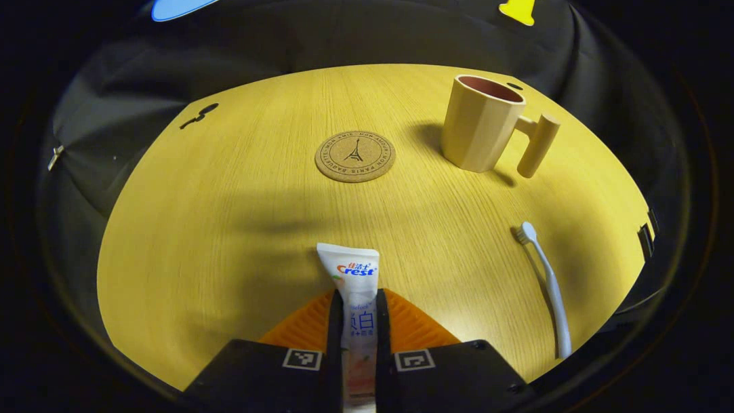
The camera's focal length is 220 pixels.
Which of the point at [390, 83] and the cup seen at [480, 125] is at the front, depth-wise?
The cup seen at [480, 125].
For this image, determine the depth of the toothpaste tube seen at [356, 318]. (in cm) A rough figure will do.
11 centimeters.
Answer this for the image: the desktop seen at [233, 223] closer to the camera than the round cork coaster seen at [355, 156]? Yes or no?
Yes.
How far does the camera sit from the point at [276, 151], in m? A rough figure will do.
0.24 meters.
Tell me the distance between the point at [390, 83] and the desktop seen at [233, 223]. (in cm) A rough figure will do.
40 centimeters.
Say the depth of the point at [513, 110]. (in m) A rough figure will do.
0.14 meters.
